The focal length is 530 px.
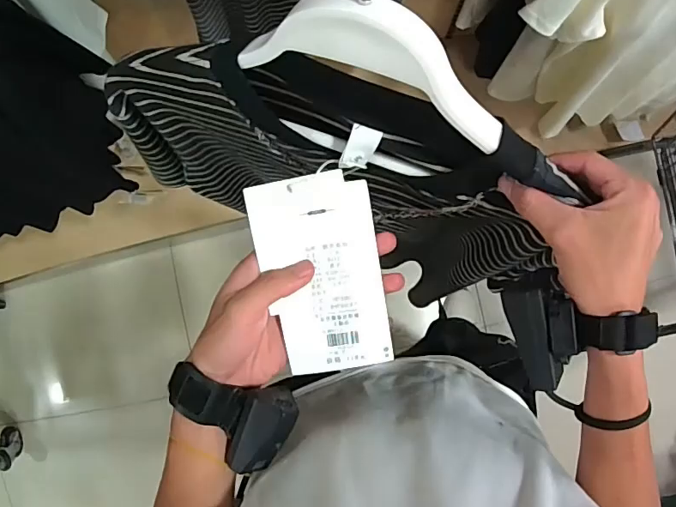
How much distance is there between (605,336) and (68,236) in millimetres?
1290

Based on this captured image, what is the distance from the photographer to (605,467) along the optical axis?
0.30m

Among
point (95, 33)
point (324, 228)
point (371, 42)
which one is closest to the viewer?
point (371, 42)

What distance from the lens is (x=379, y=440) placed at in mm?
336

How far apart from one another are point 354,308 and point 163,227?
1.03 meters

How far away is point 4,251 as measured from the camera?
4.106 feet

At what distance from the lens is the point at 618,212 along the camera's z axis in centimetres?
27.9

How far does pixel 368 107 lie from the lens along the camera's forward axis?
1.090 ft

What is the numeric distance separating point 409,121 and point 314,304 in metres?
0.14

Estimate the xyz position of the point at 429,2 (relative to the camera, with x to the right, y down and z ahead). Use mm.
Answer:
(203, -594, 1136)

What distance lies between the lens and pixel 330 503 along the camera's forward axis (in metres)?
0.28

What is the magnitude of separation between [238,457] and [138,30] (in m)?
0.91

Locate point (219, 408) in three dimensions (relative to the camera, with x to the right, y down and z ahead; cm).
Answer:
(-8.5, 10.8, 35.5)

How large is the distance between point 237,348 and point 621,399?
25.1cm

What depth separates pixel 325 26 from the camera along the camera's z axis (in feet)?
0.88

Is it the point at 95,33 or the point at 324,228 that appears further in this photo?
the point at 95,33

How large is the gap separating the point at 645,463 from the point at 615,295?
12.8 cm

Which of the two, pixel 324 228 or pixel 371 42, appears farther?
pixel 324 228

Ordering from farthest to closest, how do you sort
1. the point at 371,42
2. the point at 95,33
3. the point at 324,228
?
1. the point at 95,33
2. the point at 324,228
3. the point at 371,42

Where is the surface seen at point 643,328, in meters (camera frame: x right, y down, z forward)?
(0.184, 0.045, 0.278)

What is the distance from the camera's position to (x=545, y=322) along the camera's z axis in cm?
30.3

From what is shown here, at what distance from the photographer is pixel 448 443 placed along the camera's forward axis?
32.7cm
